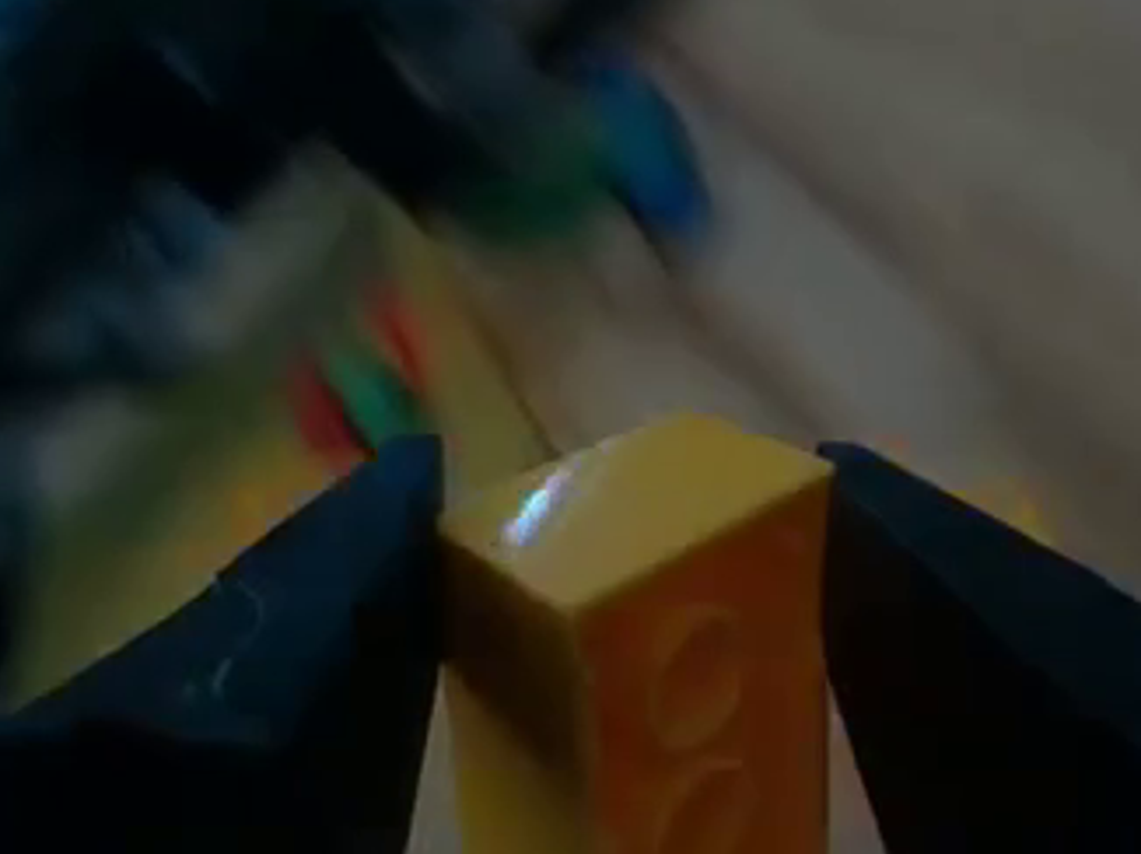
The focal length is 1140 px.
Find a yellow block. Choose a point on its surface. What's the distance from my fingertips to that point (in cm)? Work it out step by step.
Where the fingertips would meet: at (637, 478), depth: about 10.9 cm
Yellow block: at (638, 701), depth: about 8.5 cm
Ahead = object depth - fingertip depth = 8.5 - 10.9 = -2.4 cm
Right of the fingertips: about -0.2 cm
Down from the fingertips: about 1.3 cm
Straight-line distance = sqrt(ahead^2 + right^2 + down^2) = sqrt((-2.4)^2 + (-0.2)^2 + 1.3^2) = 2.7 cm
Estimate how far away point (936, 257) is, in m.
0.383
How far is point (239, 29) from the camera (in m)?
0.547
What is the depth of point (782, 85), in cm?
49.2
